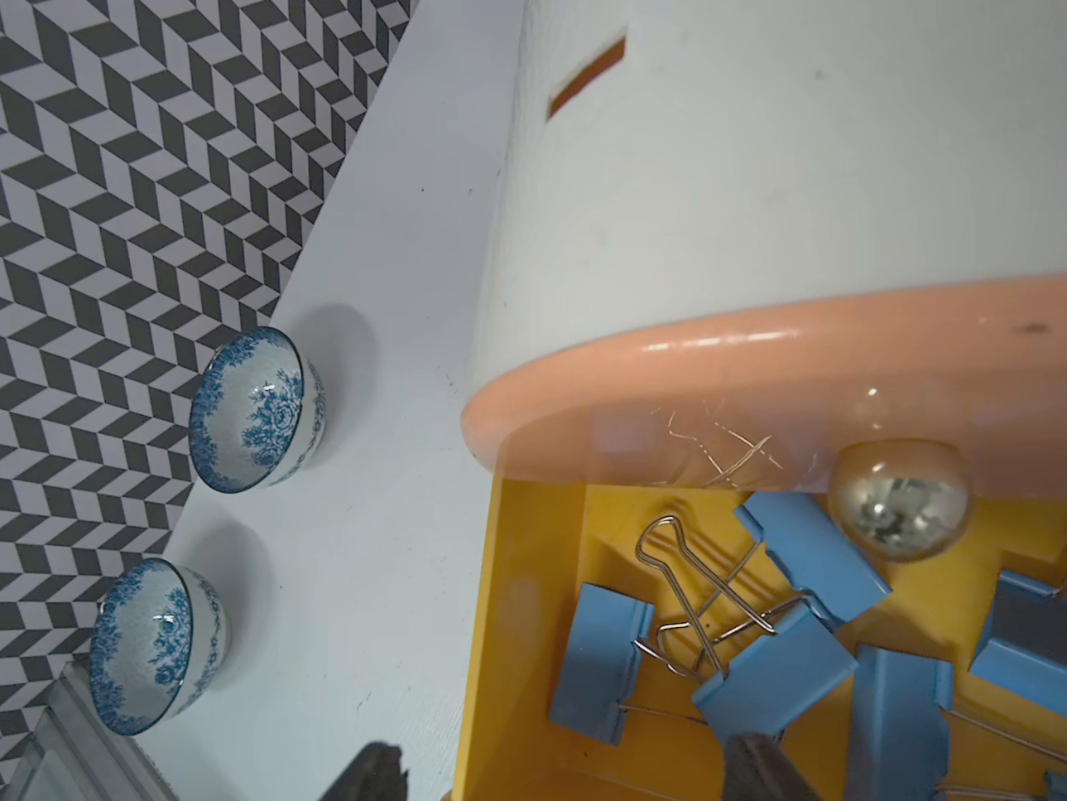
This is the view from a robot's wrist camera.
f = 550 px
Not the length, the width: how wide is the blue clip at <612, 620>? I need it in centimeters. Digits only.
2.9
